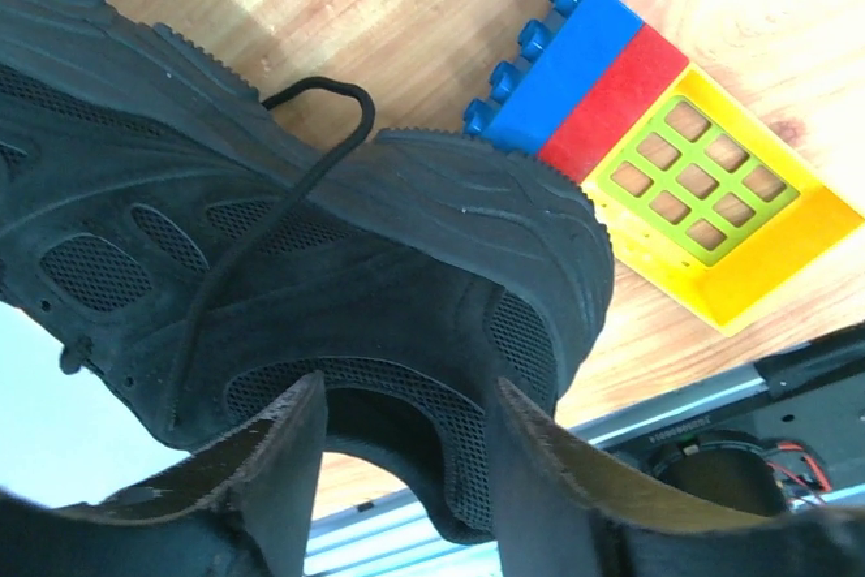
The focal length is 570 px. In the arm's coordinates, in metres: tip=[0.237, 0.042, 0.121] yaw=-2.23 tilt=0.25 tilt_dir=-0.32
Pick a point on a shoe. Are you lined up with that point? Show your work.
Shoe: at (25, 98)
Spot straight below the gripper: (429, 196)
Gap right in the image ≈ -0.099 m
Gap up in the image ≈ 0.062 m
Image right, in the arm's axes = (cos(yaw), sin(yaw)) = (cos(-2.23), sin(-2.23)) = (-0.612, -0.790)
Image up, in the arm's axes = (-sin(yaw), cos(yaw)) = (0.790, -0.612)
Move = gap right * image right + gap up * image up = -0.099 * (-0.612, -0.790) + 0.062 * (0.790, -0.612) = (0.110, 0.040) m
Goal = tip + move = (0.237, 0.042) + (0.110, 0.040) = (0.347, 0.082) m
Length of the move = sqrt(0.110^2 + 0.040^2) = 0.117 m
Lined up (within 0.02 m)? 0.117 >= 0.02, so no
